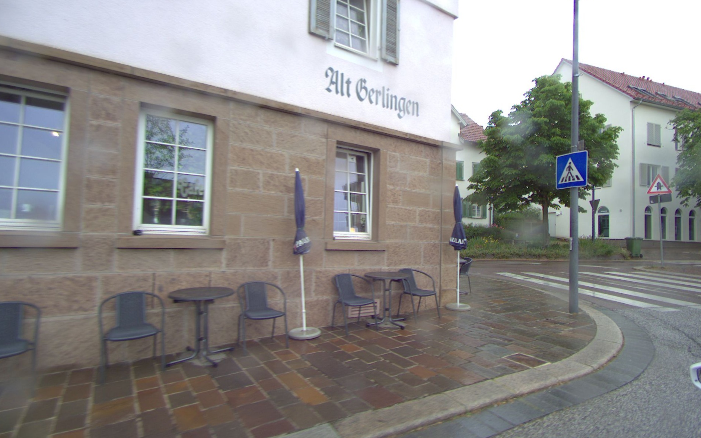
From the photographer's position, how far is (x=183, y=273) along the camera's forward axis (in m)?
4.31

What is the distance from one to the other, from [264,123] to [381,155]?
6.56 feet

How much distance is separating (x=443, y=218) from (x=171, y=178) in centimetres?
453

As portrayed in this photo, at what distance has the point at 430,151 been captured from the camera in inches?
260

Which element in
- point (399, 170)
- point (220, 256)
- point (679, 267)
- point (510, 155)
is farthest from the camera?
point (510, 155)

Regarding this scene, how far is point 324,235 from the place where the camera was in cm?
542

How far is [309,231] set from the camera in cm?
531

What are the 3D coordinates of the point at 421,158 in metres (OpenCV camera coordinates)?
(1.26, -1.03, 6.54)

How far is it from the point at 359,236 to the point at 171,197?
9.26ft

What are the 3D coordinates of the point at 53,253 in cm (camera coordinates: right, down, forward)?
(-300, 34, 371)

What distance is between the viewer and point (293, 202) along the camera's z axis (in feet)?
16.0

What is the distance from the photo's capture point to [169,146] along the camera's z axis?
14.7ft

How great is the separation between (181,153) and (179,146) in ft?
0.38

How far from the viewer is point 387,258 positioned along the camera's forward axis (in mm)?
6036

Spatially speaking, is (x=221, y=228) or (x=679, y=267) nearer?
(x=221, y=228)

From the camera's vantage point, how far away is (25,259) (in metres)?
3.57

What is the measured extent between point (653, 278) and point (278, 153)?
38.6 feet

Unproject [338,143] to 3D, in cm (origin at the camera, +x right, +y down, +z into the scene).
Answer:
(-18, -115, 582)

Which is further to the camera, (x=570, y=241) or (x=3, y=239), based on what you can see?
(x=570, y=241)

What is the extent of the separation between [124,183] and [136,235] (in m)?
0.58

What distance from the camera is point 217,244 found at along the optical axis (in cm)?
443

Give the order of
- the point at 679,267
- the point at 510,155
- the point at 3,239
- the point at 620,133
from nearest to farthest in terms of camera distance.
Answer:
the point at 3,239 < the point at 679,267 < the point at 510,155 < the point at 620,133

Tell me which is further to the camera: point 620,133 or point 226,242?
point 620,133
